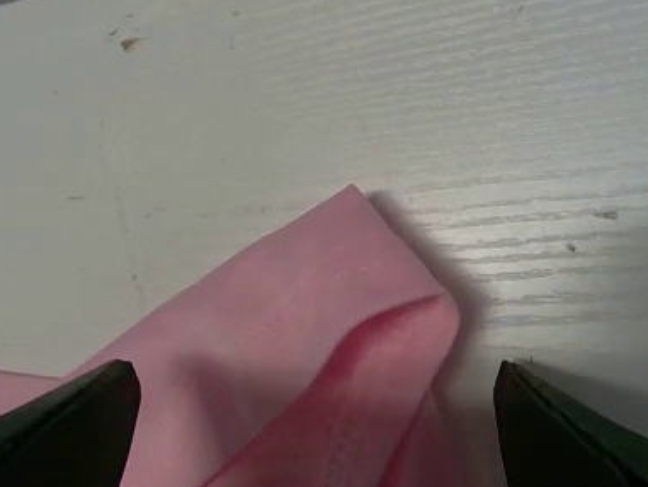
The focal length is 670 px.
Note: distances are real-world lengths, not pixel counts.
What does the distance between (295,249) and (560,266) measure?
63 mm

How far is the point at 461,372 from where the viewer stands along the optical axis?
0.154 m

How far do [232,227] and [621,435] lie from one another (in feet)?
0.377

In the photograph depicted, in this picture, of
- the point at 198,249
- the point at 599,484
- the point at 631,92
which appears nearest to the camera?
the point at 599,484

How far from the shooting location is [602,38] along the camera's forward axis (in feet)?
0.480

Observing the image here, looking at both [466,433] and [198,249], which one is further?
[198,249]

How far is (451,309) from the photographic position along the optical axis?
0.488ft

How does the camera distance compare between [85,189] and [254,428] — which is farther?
[85,189]

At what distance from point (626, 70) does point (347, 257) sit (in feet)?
0.240

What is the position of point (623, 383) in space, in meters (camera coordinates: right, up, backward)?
(0.065, -0.030, -0.140)

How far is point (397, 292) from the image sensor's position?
0.150 meters

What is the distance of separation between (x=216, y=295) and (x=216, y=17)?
0.077m

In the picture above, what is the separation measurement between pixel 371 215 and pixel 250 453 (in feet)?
0.215

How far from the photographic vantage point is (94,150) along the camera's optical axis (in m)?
0.204

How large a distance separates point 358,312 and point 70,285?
0.329 feet

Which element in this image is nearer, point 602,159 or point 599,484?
point 599,484

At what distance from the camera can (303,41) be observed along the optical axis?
0.177 metres

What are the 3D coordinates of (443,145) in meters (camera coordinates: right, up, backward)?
(0.028, 0.023, -0.160)

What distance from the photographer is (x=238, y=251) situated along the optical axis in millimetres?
181

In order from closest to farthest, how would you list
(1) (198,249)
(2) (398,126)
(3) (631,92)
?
(3) (631,92), (2) (398,126), (1) (198,249)

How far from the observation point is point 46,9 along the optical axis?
21.5 cm

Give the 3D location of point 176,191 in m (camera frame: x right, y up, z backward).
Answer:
(-0.042, 0.014, -0.191)

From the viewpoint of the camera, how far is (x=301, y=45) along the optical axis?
0.177 meters
